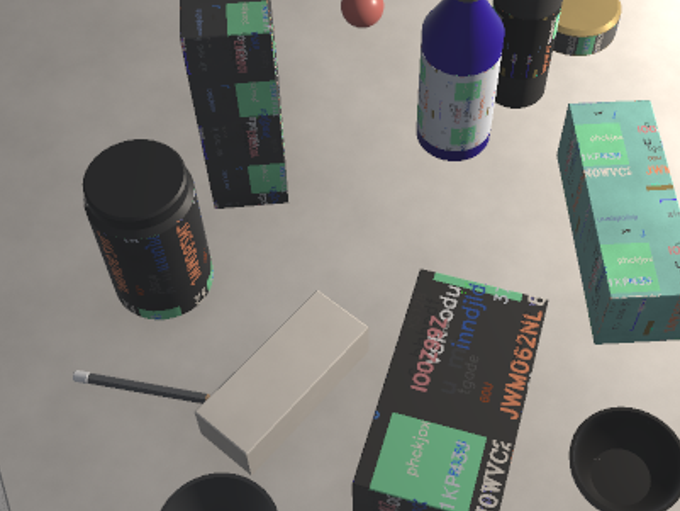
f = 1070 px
Who's farther from the camera here, the bottle seen at <458, 68> or the ball seen at <362, 5>?
That would be the ball.
How do the point at <248, 155> and the point at <492, 386> compare, which is closer to the camera?
Pretty sure it's the point at <492, 386>.
What's the z-distance of the box seen at <231, 50> from the camera, in inches?
Looks like 31.2 inches.
Judging from the image, how far is the ball seen at <362, 5> from the bottle seen at <458, 68>, in inches?
7.9 inches
